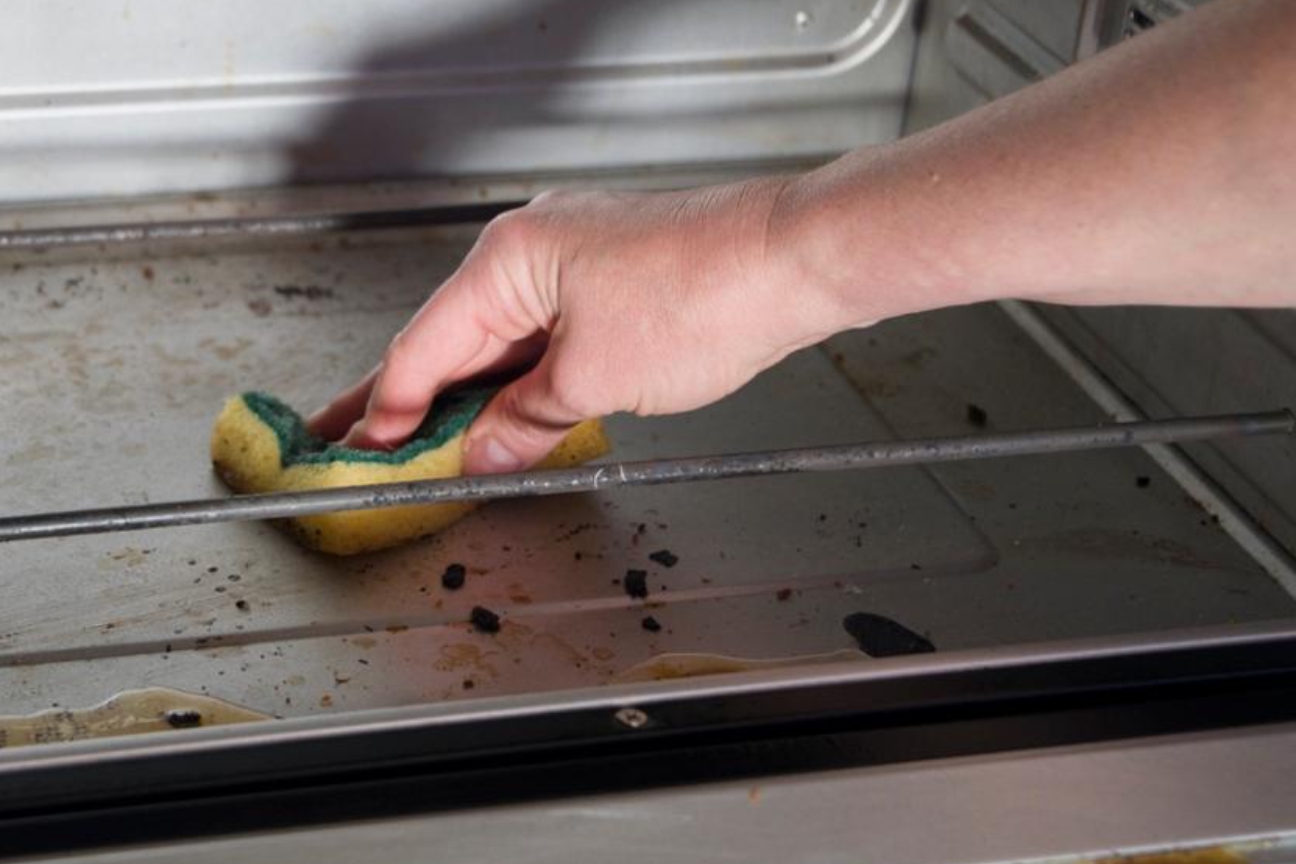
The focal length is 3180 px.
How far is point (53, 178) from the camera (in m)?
0.945
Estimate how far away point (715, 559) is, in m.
0.819
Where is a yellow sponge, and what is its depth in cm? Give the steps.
Pixel: (320, 463)
Edges: (211, 463), (604, 453)
Size in the image = √((604 − 211)² + (463 − 453)²) = 393 px
Physical size ≈ 10.0 cm
Distance from the camera = focal length × physical size / size in the image = 3180 × 10.0 / 393 = 80.9 cm
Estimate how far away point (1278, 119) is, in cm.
61.1
